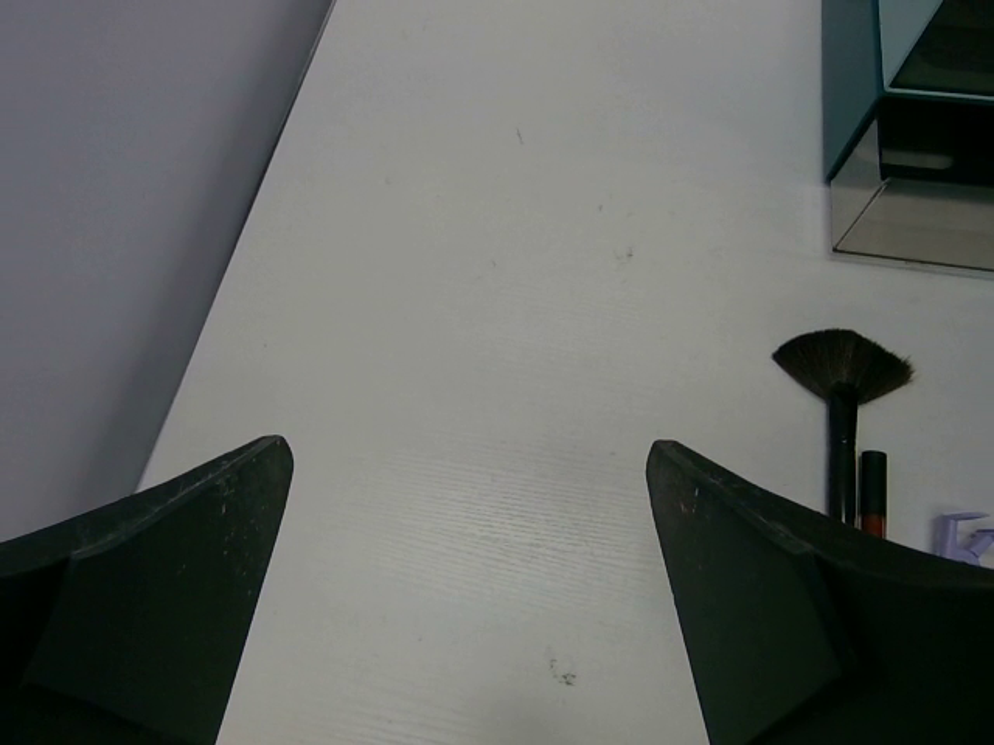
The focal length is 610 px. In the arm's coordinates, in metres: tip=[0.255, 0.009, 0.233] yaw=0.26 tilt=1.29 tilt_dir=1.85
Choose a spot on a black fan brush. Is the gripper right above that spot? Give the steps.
Black fan brush: at (836, 363)
Where the gripper would land: (504, 564)
Error right in the picture: about 0.210 m
Error up in the picture: about 0.120 m
Picture right, in the arm's axes = (cos(yaw), sin(yaw)) = (cos(0.26), sin(0.26)) = (0.966, 0.257)
Picture up, in the arm's axes = (-sin(yaw), cos(yaw)) = (-0.257, 0.966)
Move = error right * picture right + error up * picture up = 0.210 * (0.966, 0.257) + 0.120 * (-0.257, 0.966) = (0.172, 0.170) m
New position = tip + move = (0.255, 0.009) + (0.172, 0.170) = (0.427, 0.179) m
Distance to move = sqrt(0.172^2 + 0.170^2) = 0.242 m
Lined up (within 0.02 m)? 0.242 >= 0.02, so no
